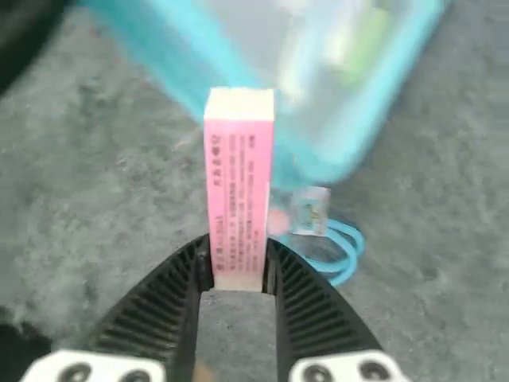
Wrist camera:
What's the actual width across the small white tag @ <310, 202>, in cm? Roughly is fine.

2 centimetres

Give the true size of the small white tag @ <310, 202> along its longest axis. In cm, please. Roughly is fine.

3 centimetres

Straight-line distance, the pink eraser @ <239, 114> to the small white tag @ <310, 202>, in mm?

160 millimetres

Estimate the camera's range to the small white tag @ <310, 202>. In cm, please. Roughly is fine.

24 centimetres

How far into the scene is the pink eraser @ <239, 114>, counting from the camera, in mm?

81 millimetres

